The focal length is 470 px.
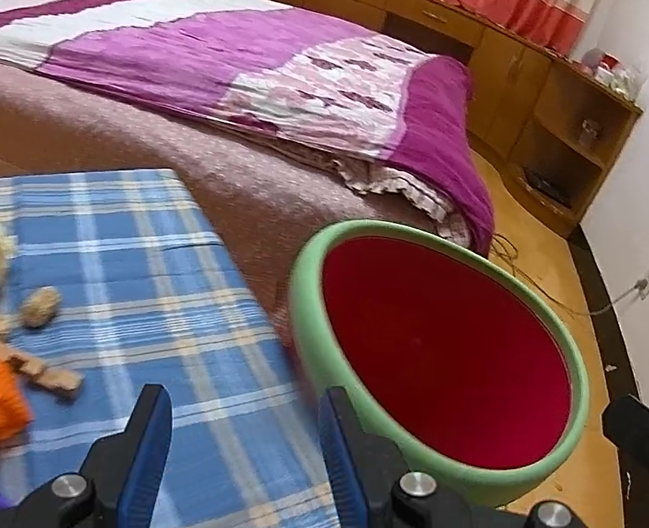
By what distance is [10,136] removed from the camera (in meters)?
0.750

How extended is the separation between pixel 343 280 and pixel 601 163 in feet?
7.380

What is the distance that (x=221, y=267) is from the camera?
13.52 inches

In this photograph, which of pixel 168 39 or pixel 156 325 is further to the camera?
pixel 168 39

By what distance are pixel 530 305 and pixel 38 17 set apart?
1322mm

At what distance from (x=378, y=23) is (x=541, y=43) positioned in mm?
1176

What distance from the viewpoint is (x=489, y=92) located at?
2.624 m

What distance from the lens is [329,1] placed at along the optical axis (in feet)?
8.859

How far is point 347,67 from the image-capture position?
1.163 metres

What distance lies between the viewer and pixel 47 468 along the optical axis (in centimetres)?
18.0

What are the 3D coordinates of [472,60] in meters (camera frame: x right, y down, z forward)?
(0.970, -1.269, 2.635)

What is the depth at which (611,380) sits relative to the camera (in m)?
1.402

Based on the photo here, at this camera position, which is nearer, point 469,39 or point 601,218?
point 601,218

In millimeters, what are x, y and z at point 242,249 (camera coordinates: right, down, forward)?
(-128, -24, 726)

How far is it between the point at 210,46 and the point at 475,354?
37.76 inches

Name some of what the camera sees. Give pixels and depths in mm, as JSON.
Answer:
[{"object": "bin", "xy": [438, 354], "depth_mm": 459}]

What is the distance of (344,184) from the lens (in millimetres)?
718

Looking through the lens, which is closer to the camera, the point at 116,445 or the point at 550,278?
the point at 116,445
